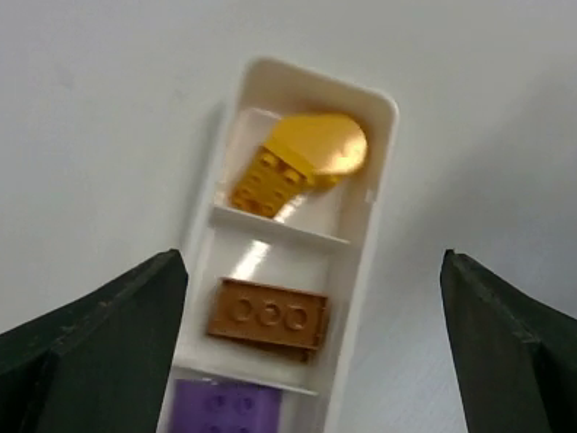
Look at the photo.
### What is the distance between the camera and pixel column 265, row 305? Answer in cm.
33.9 centimetres

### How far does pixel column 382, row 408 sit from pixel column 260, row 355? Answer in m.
0.086 metres

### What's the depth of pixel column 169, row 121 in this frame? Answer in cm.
37.0 centimetres

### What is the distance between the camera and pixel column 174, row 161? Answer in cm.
36.6 centimetres

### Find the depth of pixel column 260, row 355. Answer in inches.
13.9 inches

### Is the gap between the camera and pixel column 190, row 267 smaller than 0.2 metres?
No

